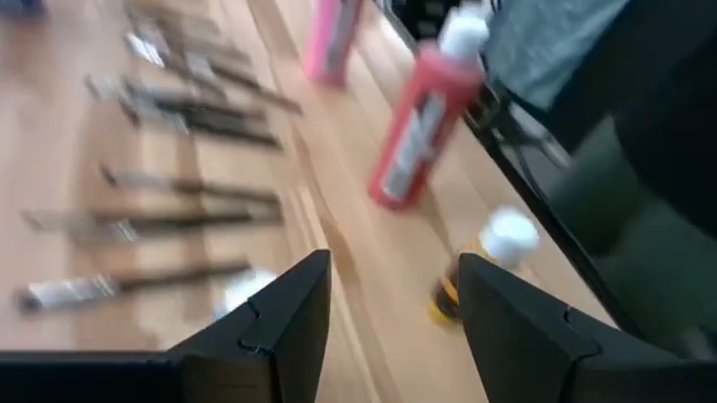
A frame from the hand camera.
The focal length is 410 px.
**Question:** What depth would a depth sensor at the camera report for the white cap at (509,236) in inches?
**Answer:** About 9.2 inches from the camera.

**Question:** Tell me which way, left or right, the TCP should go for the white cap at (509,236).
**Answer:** Going by the photo, right.

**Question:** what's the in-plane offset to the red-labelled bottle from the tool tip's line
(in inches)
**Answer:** 1.8 inches right and 1.4 inches up to line up with the red-labelled bottle.

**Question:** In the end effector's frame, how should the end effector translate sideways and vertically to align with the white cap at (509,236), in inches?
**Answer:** In the end effector's frame, pointing the fingers straight at the white cap at (509,236) calls for a shift of 3.0 inches right and 1.6 inches down.

